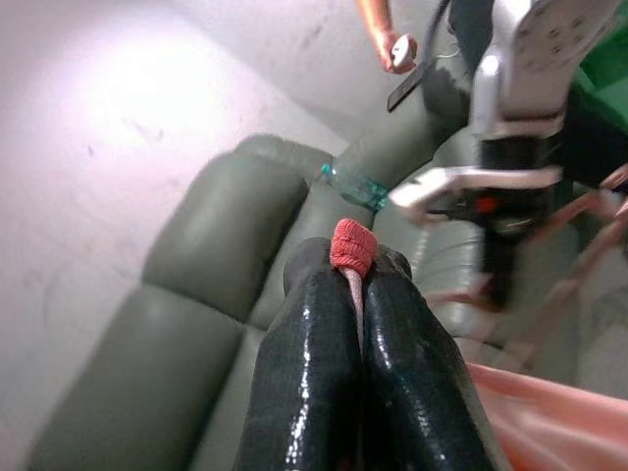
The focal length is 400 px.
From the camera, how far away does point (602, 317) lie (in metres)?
0.898

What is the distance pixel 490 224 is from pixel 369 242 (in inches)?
10.80

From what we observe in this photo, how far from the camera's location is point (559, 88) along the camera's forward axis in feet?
0.968

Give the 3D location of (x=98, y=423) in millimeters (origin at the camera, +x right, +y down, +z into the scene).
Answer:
(-486, 426, 880)

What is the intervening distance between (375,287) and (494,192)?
11.17 inches

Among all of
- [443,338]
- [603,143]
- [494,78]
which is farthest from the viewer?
[603,143]

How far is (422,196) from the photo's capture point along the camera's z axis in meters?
0.319

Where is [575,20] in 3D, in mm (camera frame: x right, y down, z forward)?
(170, -140, 258)

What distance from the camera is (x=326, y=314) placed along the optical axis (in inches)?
2.48

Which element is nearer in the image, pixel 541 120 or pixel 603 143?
pixel 541 120

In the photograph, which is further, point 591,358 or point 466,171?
point 591,358

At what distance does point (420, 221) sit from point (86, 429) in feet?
3.028

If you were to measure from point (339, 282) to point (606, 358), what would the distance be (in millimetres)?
1062

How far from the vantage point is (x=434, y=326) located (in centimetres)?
6.5

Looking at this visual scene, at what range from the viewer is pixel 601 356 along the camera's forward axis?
87.9cm

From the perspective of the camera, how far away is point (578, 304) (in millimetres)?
932

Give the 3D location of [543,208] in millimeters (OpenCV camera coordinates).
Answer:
(186, -20, 322)

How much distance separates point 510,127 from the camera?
30.8 cm

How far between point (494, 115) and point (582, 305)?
0.841m

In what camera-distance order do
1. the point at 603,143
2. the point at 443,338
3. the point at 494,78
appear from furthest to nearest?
the point at 603,143 → the point at 494,78 → the point at 443,338

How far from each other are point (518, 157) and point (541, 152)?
0.020 metres

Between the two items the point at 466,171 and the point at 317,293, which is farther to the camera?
the point at 466,171

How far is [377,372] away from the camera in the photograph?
0.198 feet
